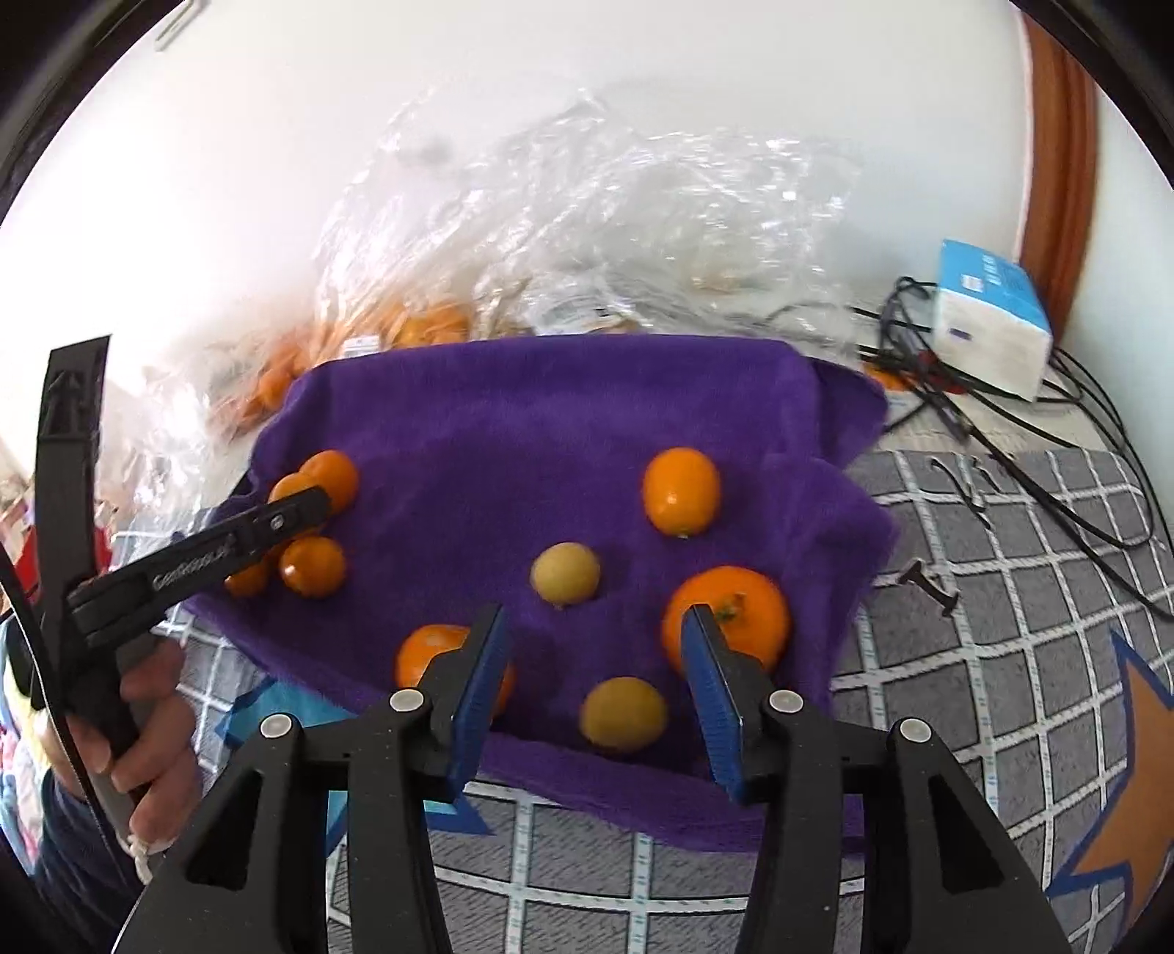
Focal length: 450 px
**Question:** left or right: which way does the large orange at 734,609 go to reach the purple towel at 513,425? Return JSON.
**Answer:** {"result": "left"}

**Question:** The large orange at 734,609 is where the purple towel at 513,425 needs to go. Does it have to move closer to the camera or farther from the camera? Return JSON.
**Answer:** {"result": "closer"}

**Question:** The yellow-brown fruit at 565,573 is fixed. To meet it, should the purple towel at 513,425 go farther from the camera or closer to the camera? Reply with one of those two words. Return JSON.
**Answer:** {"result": "closer"}

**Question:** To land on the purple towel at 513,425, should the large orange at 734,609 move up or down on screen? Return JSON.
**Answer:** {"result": "up"}

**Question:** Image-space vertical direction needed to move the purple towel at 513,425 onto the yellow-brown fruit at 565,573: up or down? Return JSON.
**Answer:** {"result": "down"}

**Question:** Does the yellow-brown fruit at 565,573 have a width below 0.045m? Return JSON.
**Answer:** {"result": true}

